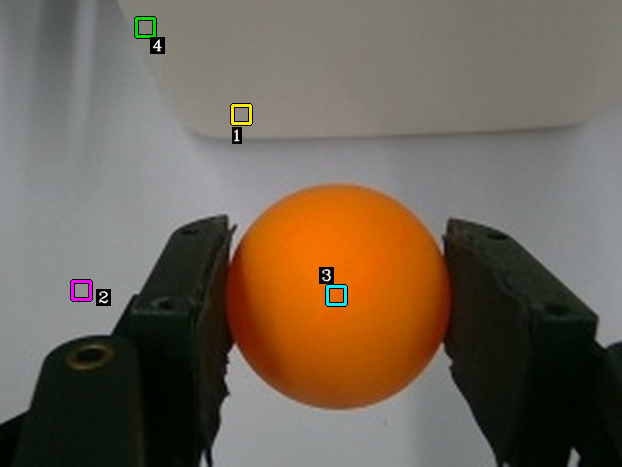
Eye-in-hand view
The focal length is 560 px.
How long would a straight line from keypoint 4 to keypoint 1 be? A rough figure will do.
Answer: 8 cm
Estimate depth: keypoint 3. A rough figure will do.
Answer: 7 cm
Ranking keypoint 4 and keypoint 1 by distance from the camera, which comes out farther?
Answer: Keypoint 1
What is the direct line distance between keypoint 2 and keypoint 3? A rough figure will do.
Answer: 24 cm
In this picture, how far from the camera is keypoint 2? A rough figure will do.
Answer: 28 cm
